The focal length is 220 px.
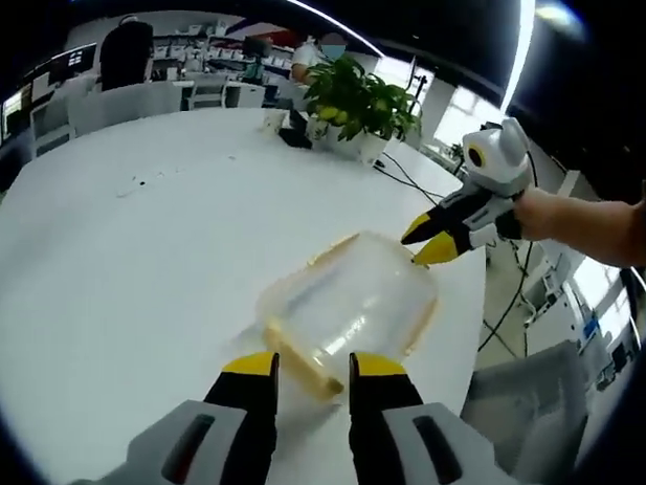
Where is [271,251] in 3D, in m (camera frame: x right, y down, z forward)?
(-0.065, 0.012, 0.274)

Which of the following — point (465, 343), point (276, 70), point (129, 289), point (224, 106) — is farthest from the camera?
point (276, 70)

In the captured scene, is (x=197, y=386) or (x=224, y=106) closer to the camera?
(x=197, y=386)

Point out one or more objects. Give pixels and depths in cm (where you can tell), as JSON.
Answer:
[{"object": "clear plastic food container", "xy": [351, 301]}, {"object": "yellow edge there", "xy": [297, 361]}, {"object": "white table", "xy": [140, 264], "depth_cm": 18.7}, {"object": "potted green plant", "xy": [360, 103], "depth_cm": 52.6}]

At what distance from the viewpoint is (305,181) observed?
44.7 cm

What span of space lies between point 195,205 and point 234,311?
0.603ft

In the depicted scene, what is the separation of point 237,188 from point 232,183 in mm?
17

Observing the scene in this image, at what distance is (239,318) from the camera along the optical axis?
0.194m

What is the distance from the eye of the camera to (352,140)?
61.2 cm

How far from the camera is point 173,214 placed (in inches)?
10.23

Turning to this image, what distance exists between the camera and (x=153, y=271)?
18.9 centimetres

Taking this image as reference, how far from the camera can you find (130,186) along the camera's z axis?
0.869ft

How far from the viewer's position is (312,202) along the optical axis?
393mm

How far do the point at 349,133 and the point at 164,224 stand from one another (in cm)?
51.8

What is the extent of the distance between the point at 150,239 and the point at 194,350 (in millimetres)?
157

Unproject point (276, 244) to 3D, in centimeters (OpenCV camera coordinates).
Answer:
(-6.0, 0.3, 28.6)

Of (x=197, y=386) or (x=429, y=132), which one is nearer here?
(x=197, y=386)

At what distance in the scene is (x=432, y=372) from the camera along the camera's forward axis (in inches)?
8.43
